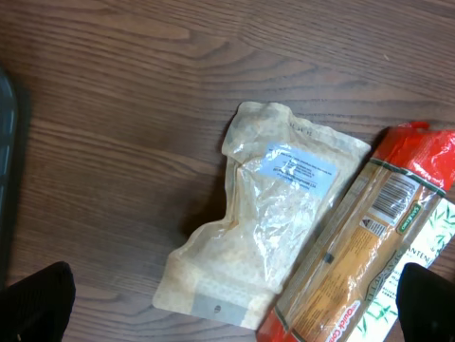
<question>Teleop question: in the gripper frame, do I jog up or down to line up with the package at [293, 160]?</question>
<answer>down</answer>
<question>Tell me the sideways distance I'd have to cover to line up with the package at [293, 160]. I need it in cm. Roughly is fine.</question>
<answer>6 right</answer>
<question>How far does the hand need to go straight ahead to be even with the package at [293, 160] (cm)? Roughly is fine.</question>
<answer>19</answer>
